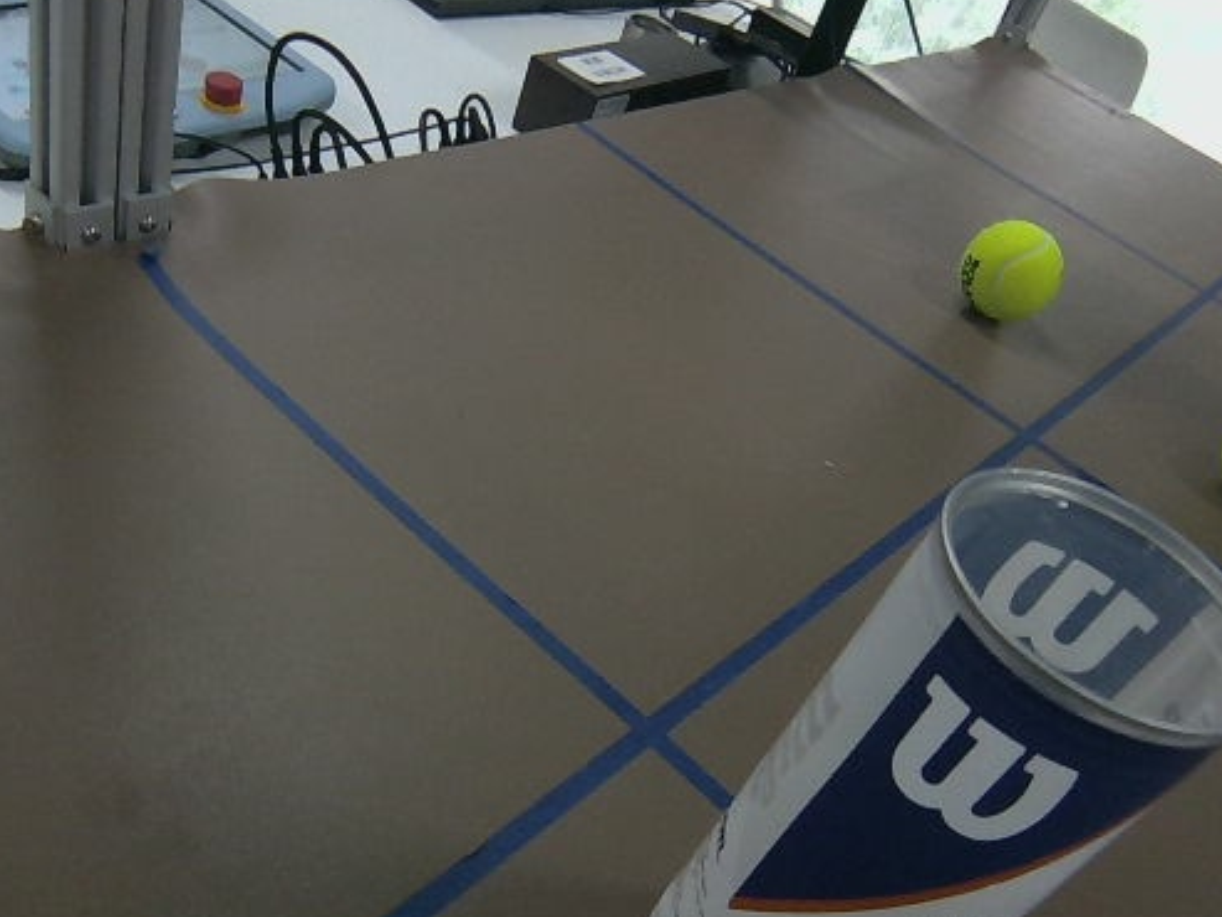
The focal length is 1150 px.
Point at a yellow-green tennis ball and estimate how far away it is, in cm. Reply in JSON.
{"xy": [1010, 271], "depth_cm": 78.2}
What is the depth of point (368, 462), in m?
0.529
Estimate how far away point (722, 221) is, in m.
0.808
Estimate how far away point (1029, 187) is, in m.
1.032
